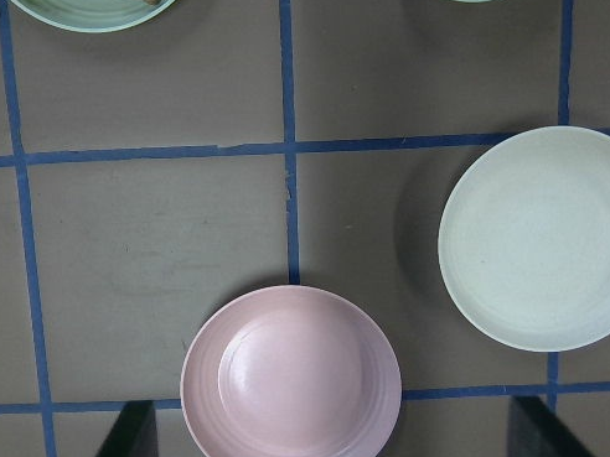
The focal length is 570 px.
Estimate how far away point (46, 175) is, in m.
0.518
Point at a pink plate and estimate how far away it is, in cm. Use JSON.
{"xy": [291, 387], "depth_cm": 54.8}
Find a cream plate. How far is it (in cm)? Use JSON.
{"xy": [553, 238], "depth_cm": 51.8}
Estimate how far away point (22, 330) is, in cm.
54.1
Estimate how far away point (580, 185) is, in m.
0.509
